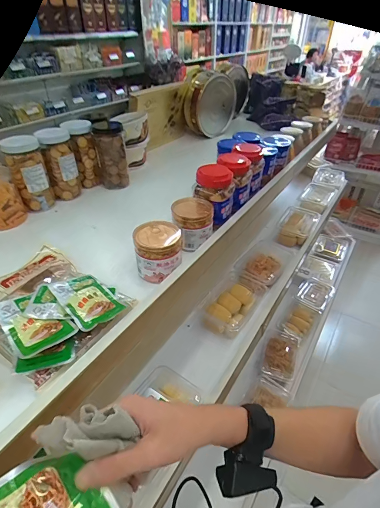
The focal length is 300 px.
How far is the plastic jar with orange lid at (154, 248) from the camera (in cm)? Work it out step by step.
Edge pixels: (157, 220), (157, 284)
Actual size ≈ 13.5 cm
Size in pixels = 284 - 220 = 64 px
Depth = focal length · actual size / size in pixels = 300 · 13.5 / 64 = 63.3 cm
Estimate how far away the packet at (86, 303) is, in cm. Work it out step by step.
Edge pixels: (52, 283), (90, 331)
Actual size ≈ 11.2 cm
Size in pixels = √((90 - 52)² + (331 - 283)²) = 61 px
Depth = focal length · actual size / size in pixels = 300 · 11.2 / 61 = 55.1 cm
